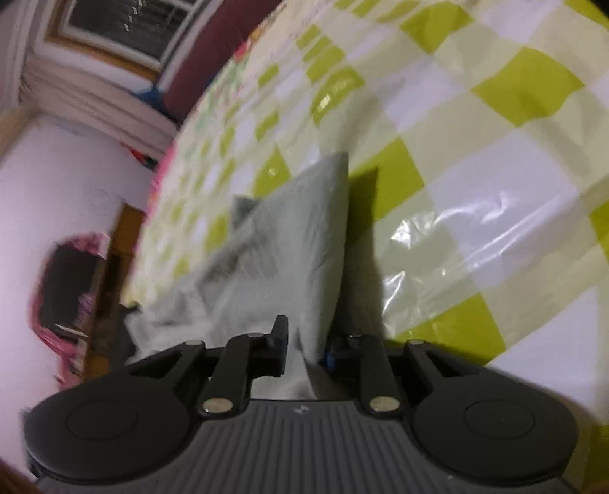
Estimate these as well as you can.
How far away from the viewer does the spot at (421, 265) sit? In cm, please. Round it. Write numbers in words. Twelve centimetres
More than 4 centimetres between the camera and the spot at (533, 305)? Yes
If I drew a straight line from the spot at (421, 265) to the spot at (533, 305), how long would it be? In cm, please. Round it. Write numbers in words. Five centimetres
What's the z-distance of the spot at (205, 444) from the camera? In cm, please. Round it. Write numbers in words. Four centimetres
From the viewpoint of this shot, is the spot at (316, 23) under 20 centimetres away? No
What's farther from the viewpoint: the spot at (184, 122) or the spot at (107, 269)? The spot at (184, 122)
